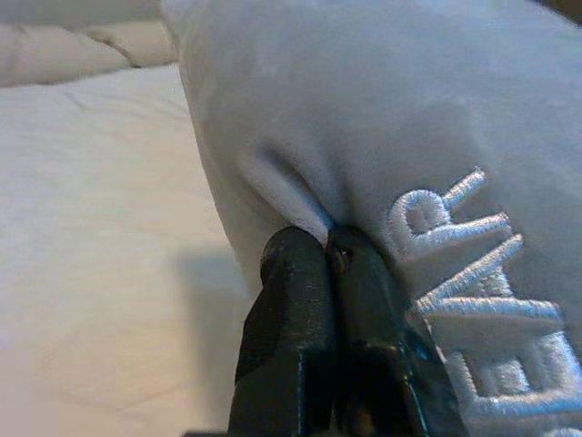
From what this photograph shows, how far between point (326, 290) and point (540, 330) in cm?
4.1

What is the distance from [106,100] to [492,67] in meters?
0.937

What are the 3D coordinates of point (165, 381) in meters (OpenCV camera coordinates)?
(-0.102, 0.129, 0.296)

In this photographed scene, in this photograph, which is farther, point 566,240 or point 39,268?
point 39,268

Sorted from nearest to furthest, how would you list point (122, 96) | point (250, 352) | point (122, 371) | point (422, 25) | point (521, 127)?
point (250, 352)
point (521, 127)
point (422, 25)
point (122, 371)
point (122, 96)

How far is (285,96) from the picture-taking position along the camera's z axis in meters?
0.105

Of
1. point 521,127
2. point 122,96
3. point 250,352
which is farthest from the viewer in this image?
point 122,96

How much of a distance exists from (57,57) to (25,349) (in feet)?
2.809

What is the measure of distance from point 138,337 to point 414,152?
31.8cm

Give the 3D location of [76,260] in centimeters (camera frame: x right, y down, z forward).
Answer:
(-24.1, 4.5, 41.4)

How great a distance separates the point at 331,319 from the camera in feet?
0.216

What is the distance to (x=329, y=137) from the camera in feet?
0.311

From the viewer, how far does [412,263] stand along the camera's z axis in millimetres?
81

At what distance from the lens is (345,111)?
95 mm

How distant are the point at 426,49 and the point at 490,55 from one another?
0.018 meters

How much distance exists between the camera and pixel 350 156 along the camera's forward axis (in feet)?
0.300

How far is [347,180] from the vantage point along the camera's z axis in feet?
0.300

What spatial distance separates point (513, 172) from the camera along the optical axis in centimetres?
8.1

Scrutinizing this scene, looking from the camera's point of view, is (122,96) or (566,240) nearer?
(566,240)

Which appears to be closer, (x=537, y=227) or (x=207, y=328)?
(x=537, y=227)

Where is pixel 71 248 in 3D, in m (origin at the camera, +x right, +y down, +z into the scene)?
(-0.259, 0.032, 0.432)

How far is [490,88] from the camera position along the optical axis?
9.3 centimetres
